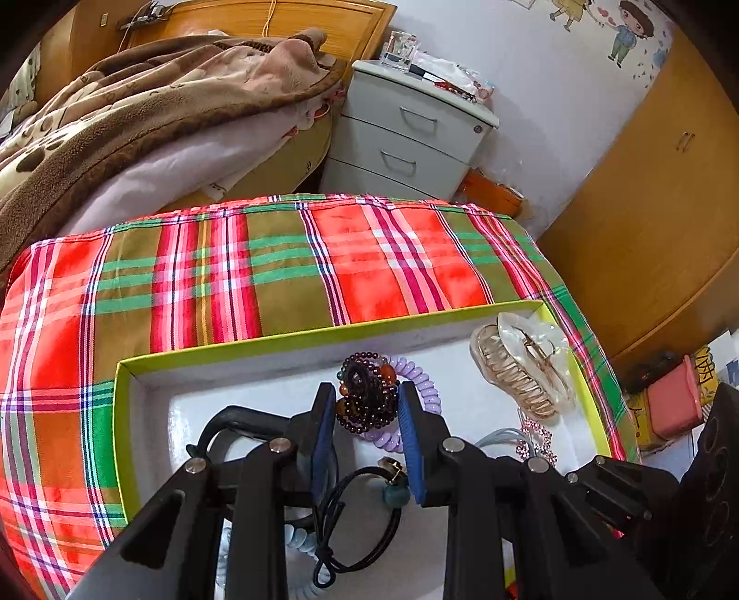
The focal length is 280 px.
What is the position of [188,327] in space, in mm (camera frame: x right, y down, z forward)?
(-97, 5, 134)

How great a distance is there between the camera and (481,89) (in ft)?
2.202

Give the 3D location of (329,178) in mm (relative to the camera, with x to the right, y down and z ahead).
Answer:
(-109, -418, 777)

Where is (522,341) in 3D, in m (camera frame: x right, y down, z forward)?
(0.094, 0.014, 0.152)

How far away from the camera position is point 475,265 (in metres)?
0.244

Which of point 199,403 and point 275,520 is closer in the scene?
point 275,520

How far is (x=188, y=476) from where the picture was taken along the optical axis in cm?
5.9

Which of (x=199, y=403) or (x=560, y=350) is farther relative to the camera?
(x=560, y=350)

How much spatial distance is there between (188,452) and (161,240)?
14.5cm

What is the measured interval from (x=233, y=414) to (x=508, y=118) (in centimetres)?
128.0

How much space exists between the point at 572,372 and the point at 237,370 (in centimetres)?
22.8

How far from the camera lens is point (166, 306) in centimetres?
13.5

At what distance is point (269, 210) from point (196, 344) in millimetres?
118

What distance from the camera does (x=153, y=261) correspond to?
0.475 feet

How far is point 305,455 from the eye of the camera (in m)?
0.073

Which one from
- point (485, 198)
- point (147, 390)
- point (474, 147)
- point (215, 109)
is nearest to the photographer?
point (147, 390)

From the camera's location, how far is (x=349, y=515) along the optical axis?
10.9 centimetres

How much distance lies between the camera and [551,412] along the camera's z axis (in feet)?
0.501

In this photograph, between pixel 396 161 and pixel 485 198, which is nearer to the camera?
pixel 396 161

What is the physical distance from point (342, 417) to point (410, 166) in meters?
0.757

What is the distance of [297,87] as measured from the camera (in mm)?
426

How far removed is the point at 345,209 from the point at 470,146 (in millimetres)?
618

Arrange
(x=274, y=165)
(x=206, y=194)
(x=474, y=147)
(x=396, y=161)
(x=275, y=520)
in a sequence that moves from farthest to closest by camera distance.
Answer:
(x=396, y=161)
(x=474, y=147)
(x=274, y=165)
(x=206, y=194)
(x=275, y=520)
